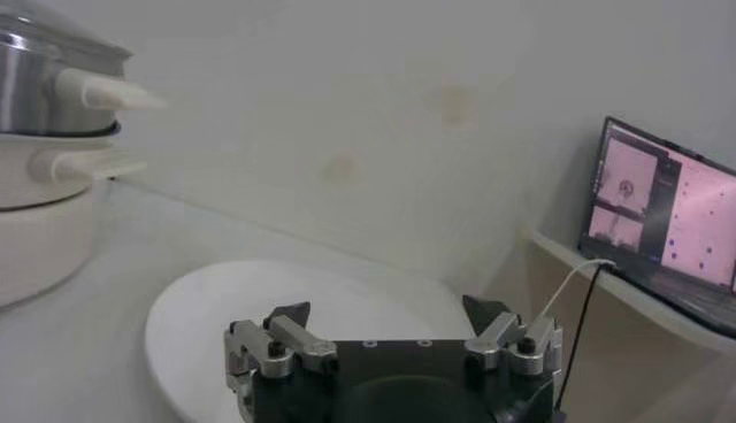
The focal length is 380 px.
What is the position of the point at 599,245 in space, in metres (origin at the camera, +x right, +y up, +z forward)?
(0.404, -0.048, 0.664)

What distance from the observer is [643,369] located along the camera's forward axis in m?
0.860

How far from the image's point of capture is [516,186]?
735 millimetres

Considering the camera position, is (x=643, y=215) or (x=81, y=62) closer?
(x=81, y=62)

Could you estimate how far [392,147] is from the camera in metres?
0.686

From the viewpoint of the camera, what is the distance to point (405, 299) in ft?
2.002

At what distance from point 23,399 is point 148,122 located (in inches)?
19.33

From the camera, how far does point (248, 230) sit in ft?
2.088

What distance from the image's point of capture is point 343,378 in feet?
0.465

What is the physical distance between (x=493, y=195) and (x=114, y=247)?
2.031ft

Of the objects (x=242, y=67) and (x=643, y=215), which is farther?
(x=643, y=215)

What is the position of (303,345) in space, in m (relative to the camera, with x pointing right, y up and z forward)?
(-0.028, -0.051, 0.153)

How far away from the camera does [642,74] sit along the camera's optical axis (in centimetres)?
71.0

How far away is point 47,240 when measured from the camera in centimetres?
30.3

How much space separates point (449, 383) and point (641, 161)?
76.1 centimetres

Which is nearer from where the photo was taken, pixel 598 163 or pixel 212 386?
pixel 212 386

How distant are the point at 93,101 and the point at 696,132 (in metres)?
0.986

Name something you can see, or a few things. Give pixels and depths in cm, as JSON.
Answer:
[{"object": "plate", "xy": [208, 310], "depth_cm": 37.5}]
